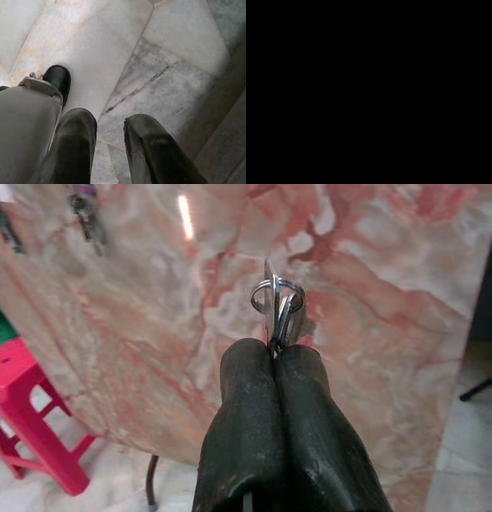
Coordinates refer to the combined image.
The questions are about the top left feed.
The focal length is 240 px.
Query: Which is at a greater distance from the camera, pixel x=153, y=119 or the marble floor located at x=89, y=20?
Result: The marble floor located at x=89, y=20.
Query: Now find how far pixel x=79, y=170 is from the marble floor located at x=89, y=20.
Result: 586 millimeters.
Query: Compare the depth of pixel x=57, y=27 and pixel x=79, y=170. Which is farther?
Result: Pixel x=57, y=27.
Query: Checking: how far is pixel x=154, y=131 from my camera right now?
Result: 79 millimeters.
